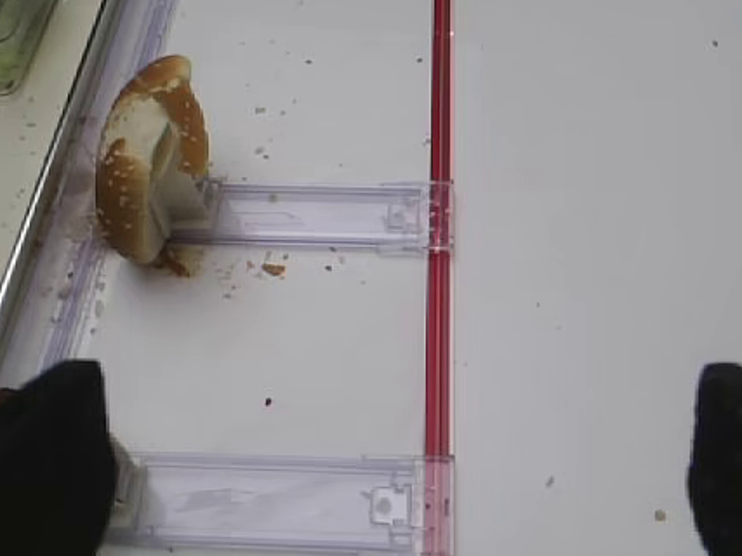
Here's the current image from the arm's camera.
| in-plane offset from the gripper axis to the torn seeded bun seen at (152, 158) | left 98 mm, down 37 mm |
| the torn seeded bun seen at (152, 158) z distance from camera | 336 mm |
